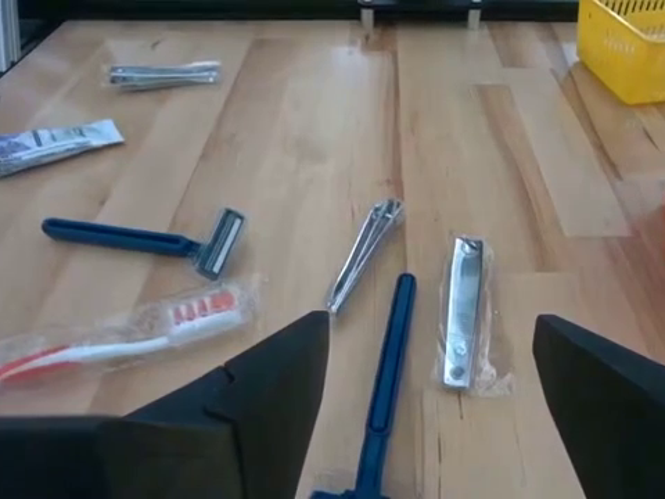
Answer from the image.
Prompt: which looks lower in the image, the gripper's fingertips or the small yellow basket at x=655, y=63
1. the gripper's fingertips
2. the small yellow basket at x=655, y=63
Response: 1. the gripper's fingertips

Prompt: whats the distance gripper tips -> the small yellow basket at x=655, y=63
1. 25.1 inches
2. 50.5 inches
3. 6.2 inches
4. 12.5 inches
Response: 4. 12.5 inches

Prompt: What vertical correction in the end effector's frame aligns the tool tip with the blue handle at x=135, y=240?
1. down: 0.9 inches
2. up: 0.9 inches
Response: 1. down: 0.9 inches

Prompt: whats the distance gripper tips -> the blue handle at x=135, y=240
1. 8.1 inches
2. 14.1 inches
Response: 1. 8.1 inches

